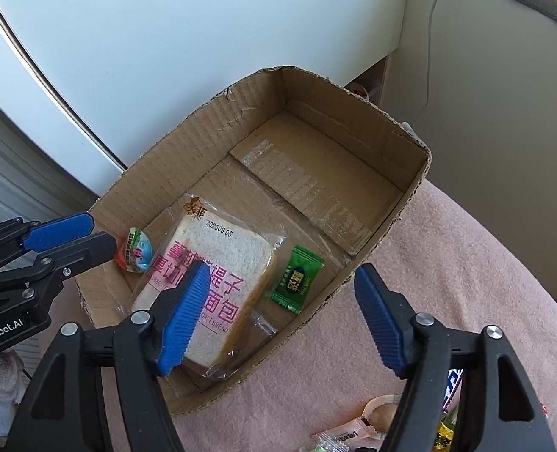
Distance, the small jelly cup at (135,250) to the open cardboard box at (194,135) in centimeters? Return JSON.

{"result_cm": 11.1}

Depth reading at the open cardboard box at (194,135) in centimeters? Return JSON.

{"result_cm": 20.9}

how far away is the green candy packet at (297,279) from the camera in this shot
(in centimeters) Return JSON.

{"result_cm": 18.7}

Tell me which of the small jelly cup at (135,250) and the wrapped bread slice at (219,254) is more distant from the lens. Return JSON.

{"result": "small jelly cup"}

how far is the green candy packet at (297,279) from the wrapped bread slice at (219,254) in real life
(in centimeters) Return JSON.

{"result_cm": 6.0}

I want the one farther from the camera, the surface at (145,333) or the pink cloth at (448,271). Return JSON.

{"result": "pink cloth at (448,271)"}

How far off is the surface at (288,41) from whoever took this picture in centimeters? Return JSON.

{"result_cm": 27.3}

